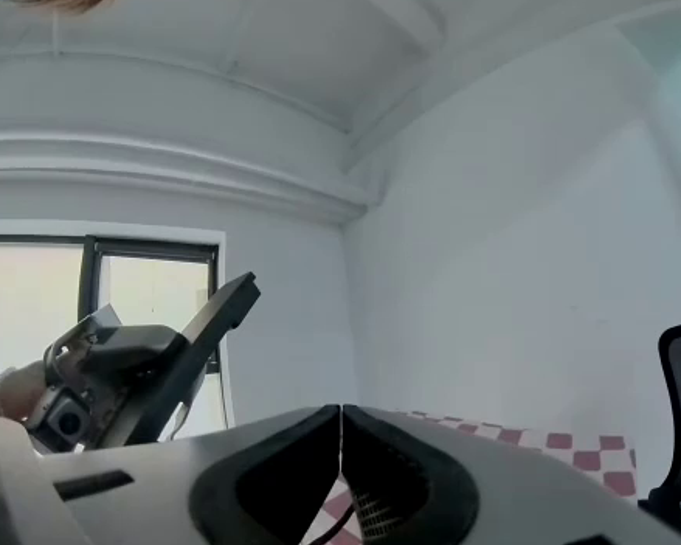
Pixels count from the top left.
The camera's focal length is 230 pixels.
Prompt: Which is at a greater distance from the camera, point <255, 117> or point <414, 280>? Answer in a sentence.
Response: I think point <255, 117>.

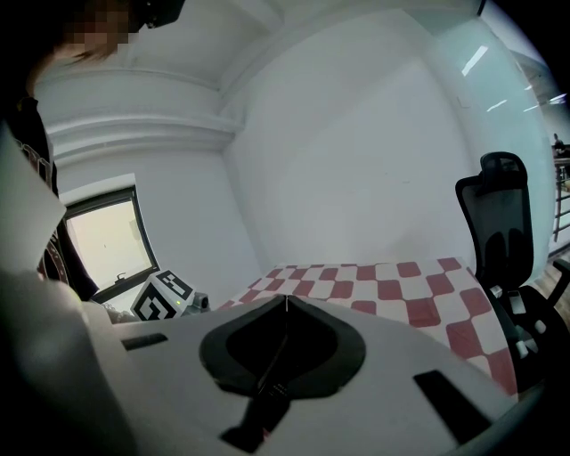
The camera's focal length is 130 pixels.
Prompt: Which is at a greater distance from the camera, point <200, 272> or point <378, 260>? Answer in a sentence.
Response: I think point <200, 272>.

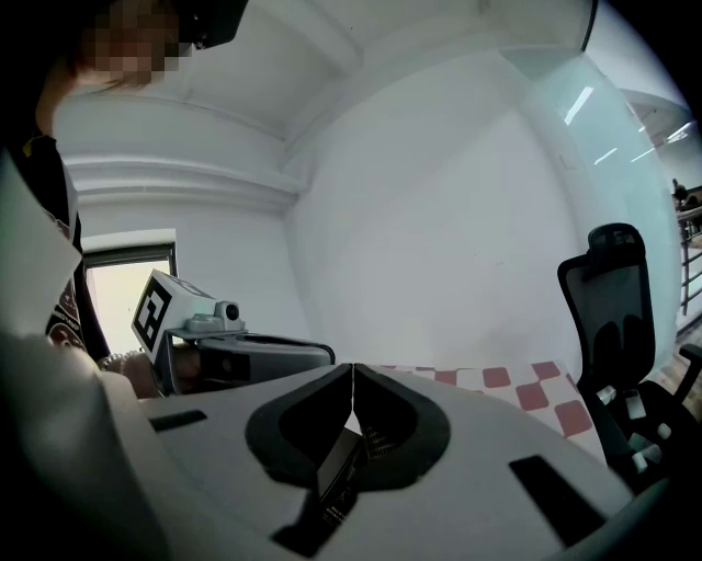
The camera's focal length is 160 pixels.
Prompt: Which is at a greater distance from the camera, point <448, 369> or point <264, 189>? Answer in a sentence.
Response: I think point <264, 189>.

